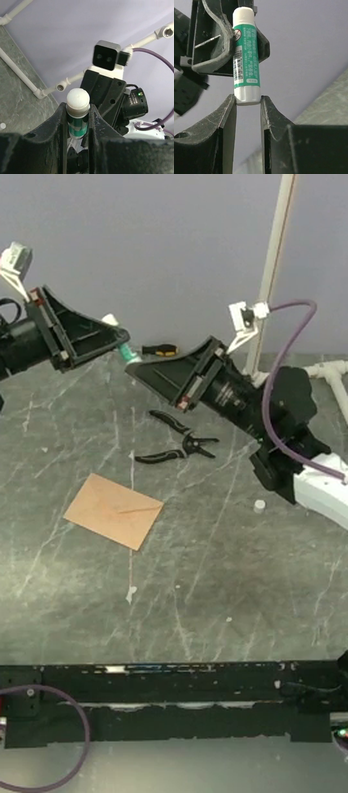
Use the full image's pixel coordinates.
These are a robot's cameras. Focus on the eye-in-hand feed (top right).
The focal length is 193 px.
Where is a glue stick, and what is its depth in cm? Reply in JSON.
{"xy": [246, 54], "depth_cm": 13.9}
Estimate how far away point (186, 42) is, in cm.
27.9
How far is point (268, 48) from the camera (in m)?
0.149
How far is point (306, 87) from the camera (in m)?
0.766
